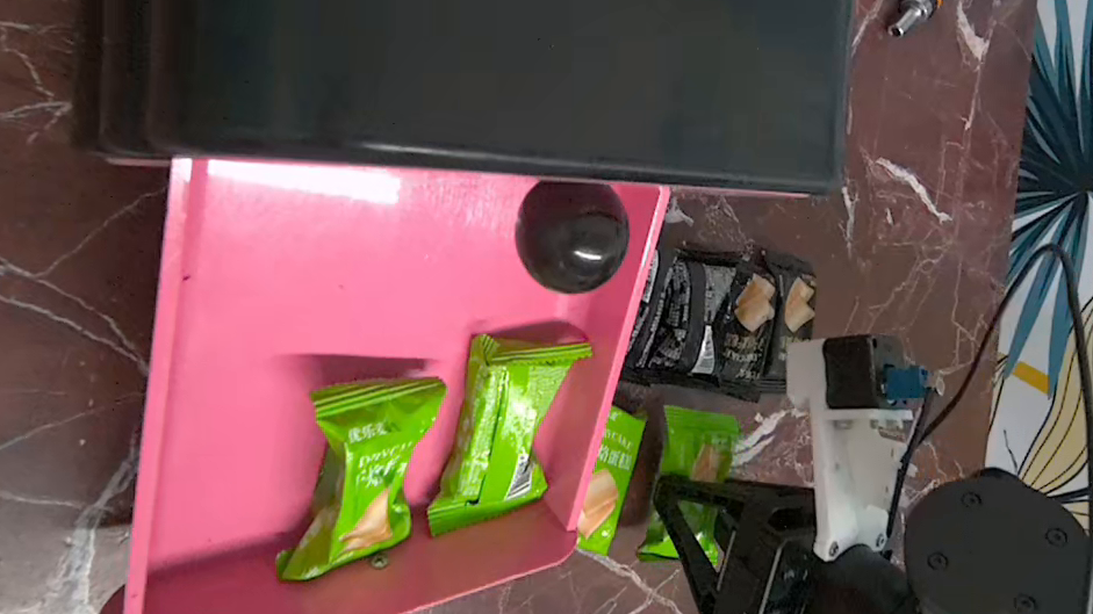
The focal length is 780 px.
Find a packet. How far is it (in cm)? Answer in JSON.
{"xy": [372, 418], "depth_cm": 26.6}
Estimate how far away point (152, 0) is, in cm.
15.8
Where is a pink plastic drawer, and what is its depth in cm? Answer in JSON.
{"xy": [333, 273], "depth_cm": 26.2}
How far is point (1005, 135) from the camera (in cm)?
74.0
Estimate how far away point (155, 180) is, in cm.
27.9
